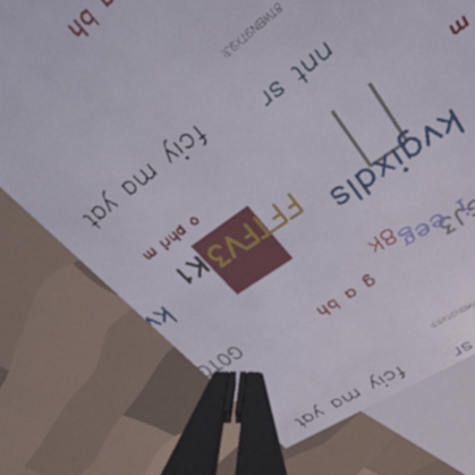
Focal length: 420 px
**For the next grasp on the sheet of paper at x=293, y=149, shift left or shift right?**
Going by the photo, right.

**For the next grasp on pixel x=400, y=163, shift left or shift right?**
Going by the photo, right.

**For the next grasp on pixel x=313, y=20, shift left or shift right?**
Going by the photo, right.

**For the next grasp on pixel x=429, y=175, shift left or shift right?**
Going by the photo, right.

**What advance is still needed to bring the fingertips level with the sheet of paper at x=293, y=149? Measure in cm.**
7.0 centimetres or so.

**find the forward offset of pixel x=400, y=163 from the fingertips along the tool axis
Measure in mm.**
Roughly 69 millimetres ahead of the tips.

